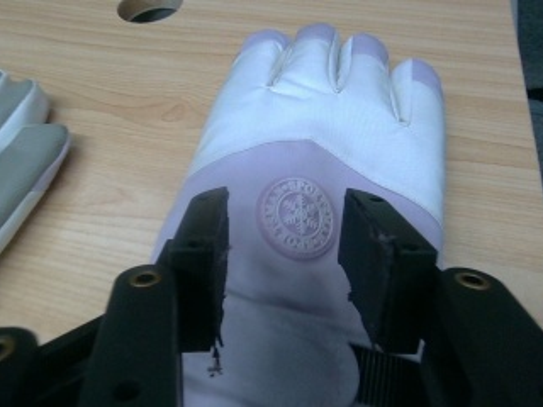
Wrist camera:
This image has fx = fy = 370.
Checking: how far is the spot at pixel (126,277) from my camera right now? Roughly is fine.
roughly 7 cm

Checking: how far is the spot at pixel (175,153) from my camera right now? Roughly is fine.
roughly 19 cm

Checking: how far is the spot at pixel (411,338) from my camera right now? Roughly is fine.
roughly 8 cm

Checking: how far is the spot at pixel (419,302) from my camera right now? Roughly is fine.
roughly 8 cm

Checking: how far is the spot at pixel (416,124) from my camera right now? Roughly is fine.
roughly 16 cm

